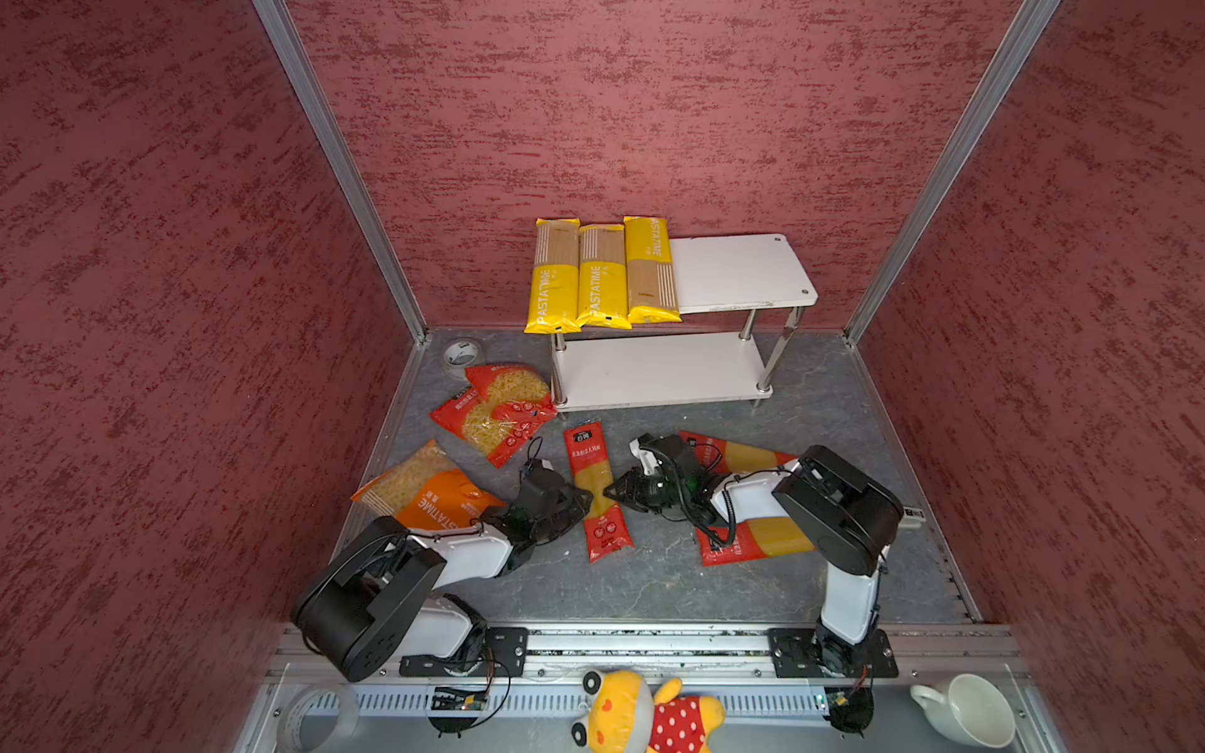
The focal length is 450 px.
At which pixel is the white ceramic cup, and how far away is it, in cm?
(969, 710), 69.9 cm
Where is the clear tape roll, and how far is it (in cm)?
(315, 716), 70.0 cm
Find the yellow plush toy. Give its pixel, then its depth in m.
(622, 712), 0.642 m
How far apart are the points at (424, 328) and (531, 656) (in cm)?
86.7
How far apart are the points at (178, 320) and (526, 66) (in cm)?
64.0
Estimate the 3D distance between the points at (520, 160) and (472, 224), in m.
0.199
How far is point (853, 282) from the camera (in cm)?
115.0
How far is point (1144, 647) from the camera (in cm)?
58.0
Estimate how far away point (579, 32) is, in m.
0.734
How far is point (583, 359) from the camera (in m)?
1.102
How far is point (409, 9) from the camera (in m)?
0.718
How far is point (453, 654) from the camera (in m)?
0.630
